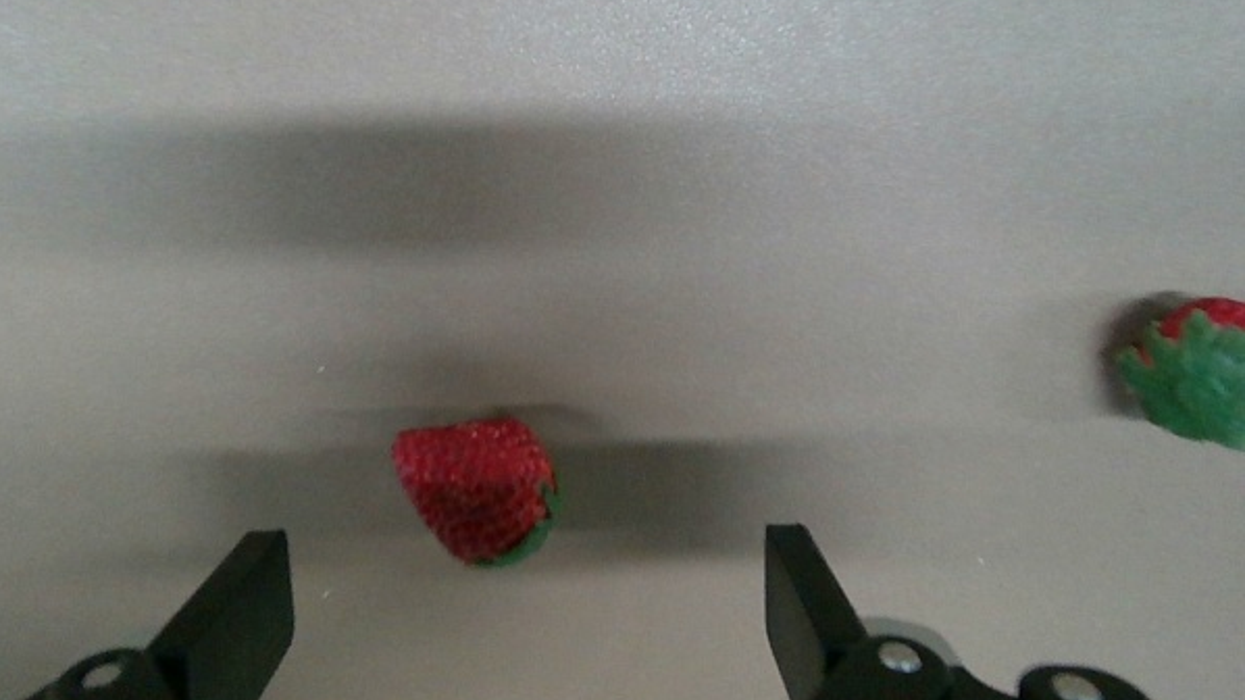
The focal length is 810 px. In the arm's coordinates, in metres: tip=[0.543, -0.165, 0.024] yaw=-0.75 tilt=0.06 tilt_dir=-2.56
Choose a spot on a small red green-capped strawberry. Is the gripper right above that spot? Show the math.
Small red green-capped strawberry: at (479, 480)
Spot straight below the gripper: (536, 496)
Error right in the picture ≈ -0.013 m
Error up in the picture ≈ 0.005 m
Picture right, in the arm's axes = (cos(yaw), sin(yaw)) = (cos(-0.75), sin(-0.75)) = (0.732, -0.682)
Picture up, in the arm's axes = (-sin(yaw), cos(yaw)) = (0.682, 0.732)
Move = error right × picture right + error up × picture up = -0.013 × (0.732, -0.682) + 0.005 × (0.682, 0.732) = (-0.006, 0.013) m
Target = tip + move = (0.543, -0.165) + (-0.006, 0.013) = (0.537, -0.152) m
Distance to move = √((-0.006)² + 0.013²) = 0.014 m
Lined up (within 0.02 m)? 0.014 < 0.02, so yes
